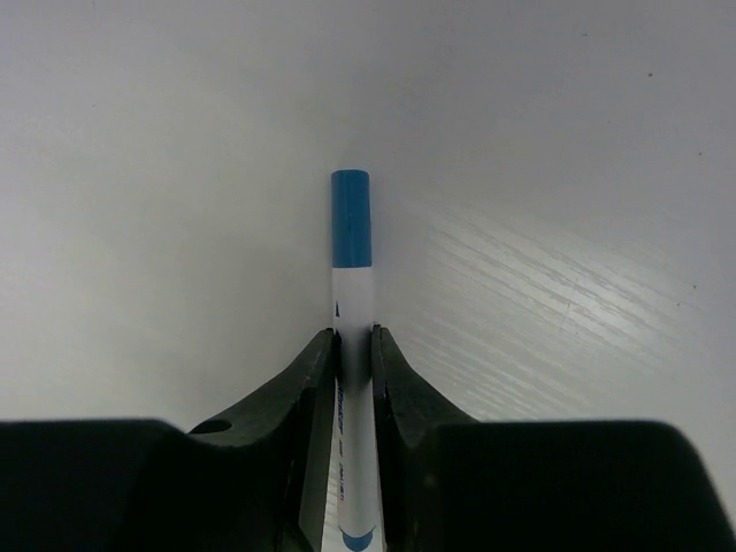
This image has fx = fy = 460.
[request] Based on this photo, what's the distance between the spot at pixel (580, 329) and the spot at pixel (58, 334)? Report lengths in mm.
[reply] 180
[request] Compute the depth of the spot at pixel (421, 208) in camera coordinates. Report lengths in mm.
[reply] 149
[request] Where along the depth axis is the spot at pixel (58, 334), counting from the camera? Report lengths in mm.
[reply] 160
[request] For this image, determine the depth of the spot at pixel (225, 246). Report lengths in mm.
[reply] 154
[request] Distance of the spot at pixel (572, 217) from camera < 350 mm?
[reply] yes
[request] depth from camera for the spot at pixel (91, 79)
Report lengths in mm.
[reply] 154
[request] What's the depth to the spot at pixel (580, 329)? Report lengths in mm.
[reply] 148
